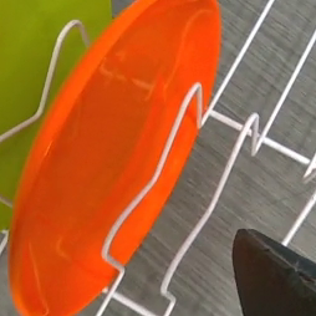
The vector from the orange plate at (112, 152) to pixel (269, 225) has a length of 118 millimeters.
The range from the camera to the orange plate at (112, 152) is 199 millimeters.
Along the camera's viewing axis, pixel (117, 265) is 220 millimeters out.
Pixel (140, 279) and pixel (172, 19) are 144 millimeters apart.
